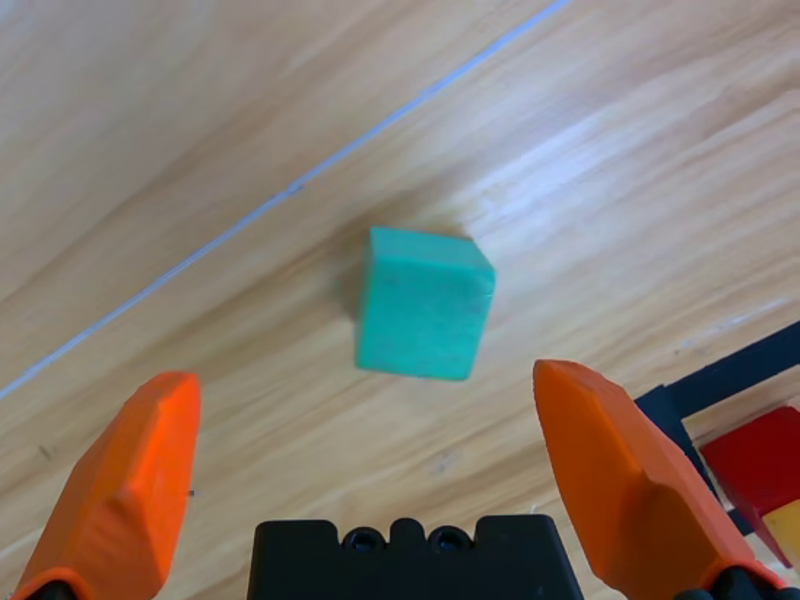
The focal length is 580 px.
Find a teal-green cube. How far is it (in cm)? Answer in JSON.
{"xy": [429, 283], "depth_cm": 18.4}
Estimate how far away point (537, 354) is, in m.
0.238
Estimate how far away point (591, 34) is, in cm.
18.6
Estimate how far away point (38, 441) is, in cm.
26.7
